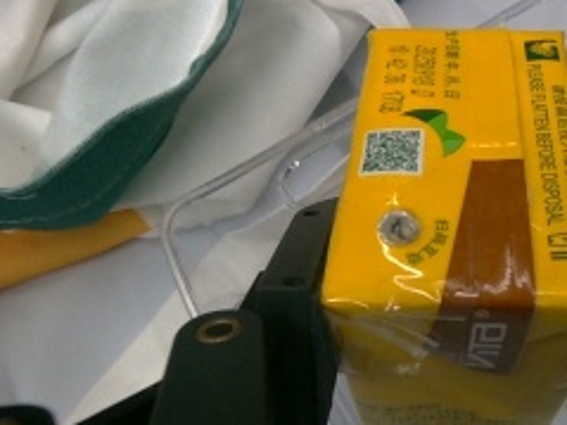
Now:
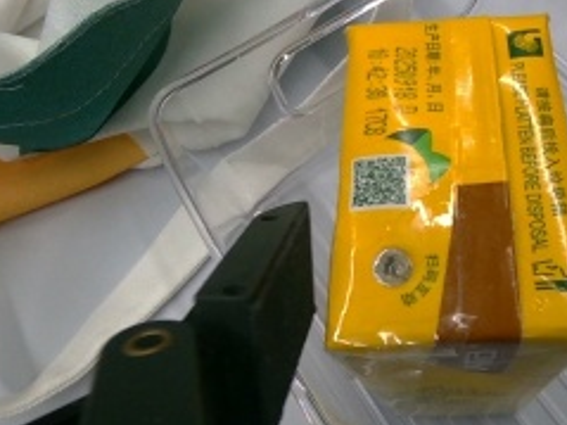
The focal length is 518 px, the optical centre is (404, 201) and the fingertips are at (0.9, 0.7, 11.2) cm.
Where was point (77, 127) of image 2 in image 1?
[85, 215]
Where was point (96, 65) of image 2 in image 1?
[107, 164]
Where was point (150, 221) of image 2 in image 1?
[152, 293]
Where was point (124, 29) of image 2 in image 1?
[136, 130]
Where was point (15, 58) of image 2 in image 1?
[22, 130]
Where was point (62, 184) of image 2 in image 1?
[65, 251]
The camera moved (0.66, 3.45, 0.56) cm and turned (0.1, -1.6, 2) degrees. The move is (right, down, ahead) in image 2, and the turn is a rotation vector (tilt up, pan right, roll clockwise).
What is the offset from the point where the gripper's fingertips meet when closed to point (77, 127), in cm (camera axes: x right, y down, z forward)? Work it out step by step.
In image 1: (85, 215)
Lens distortion: small
With the camera's turn undone = (85, 215) rotated by (-0.1, 1.6, -2) degrees = (105, 226)
Parallax in y = 226 - 127 = 99 px
Pixels from centre = 226 - 201 = 25 px
Depth = (focal length × move down - pixels from centre × move ahead) / parallax = (518 × 3.45 - 25 × 0.56) / 99 = (1787.1 - 14) / 99 = 1773.1 / 99 = 17.9 cm
Right of the camera = (x - centre x) × depth / focal length = (77 - 404) × 17.9 / 518 = -11.3 cm
Down from the camera = (y - centre y) × depth / focal length = (127 - 201) × 17.9 / 518 = -2.6 cm
From the fingertips = (right, down, depth) - fingertips = (-11.3, -2.6, 17.9) - (0.9, 0.7, 11.2) = (-12.2, -3.3, 6.7) cm
Would closing now pinch that exact spot? no
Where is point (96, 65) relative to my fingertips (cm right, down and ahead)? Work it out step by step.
In image 1: (107, 164)
Lens distortion: small
With the camera's turn undone = (107, 164) rotated by (-0.1, 1.6, -2) degrees = (125, 175)
Parallax in y = 175 - 65 = 110 px
Pixels from centre = 175 - 201 = -26 px
Depth = (focal length × move down - pixels from centre × move ahead) / parallax = (518 × 3.45 - (-26) × 0.56) / 110 = (1787.1 - (-14.56)) / 110 = 1801.66 / 110 = 16.4 cm
Right of the camera ≈ -9.9 cm
Down from the camera ≈ -4.4 cm
From the fingertips = (right, down, depth) - fingertips = (-9.9, -4.4, 16.4) - (0.9, 0.7, 11.2) = (-10.8, -5.1, 5.2) cm
Would closing now pinch that exact spot? no
